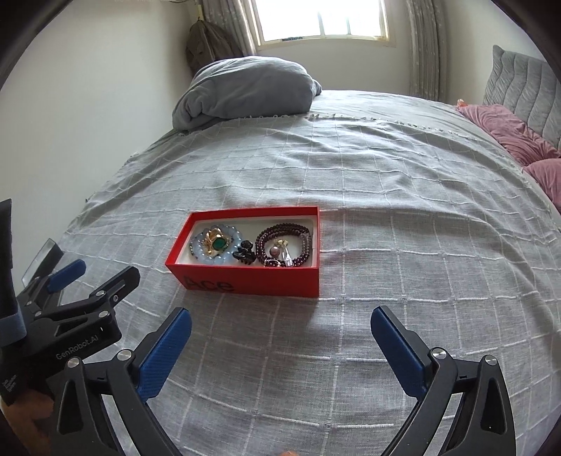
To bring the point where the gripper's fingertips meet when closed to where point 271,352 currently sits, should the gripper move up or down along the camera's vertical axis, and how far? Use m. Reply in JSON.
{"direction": "down", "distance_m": 0.072}

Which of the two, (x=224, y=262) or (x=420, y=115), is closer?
(x=224, y=262)

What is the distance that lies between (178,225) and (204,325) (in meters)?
0.210

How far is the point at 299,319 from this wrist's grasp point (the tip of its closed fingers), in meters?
0.104

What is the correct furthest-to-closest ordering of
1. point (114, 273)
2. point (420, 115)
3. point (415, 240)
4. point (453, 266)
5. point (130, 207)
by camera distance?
point (420, 115), point (130, 207), point (114, 273), point (415, 240), point (453, 266)

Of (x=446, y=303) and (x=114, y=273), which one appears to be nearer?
(x=446, y=303)

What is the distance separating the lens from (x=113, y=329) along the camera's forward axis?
3.49 inches

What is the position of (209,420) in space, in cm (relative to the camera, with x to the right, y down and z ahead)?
(-7.4, 17.6, 15.8)

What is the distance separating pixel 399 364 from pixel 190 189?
0.481 meters

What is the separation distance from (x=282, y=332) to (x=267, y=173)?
1.050 ft

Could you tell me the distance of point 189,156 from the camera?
1.869ft

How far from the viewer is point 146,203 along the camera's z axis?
44.5 cm

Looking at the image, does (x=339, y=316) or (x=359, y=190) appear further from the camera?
(x=359, y=190)

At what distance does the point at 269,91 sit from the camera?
0.635 m

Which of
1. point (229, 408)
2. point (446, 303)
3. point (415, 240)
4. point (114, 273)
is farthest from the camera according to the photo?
point (114, 273)

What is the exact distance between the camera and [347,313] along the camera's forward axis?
0.219 metres

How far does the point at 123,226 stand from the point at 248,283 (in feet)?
1.255

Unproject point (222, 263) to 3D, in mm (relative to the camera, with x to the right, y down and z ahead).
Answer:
(-68, 19, 241)

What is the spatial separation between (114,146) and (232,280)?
157.1 centimetres

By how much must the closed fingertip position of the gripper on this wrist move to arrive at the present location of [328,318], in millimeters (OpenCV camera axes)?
(49, 40, 89)

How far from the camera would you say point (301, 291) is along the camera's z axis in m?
0.232

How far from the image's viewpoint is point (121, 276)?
13.0cm

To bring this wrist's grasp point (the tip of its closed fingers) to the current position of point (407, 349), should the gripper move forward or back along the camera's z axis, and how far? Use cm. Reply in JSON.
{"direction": "back", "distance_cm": 6.6}

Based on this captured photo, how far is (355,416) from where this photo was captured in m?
0.146

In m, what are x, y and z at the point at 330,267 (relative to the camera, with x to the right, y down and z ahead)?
(0.060, 0.026, 0.262)

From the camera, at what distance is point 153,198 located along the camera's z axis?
0.454 meters

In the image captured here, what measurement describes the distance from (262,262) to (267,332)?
7.6 centimetres
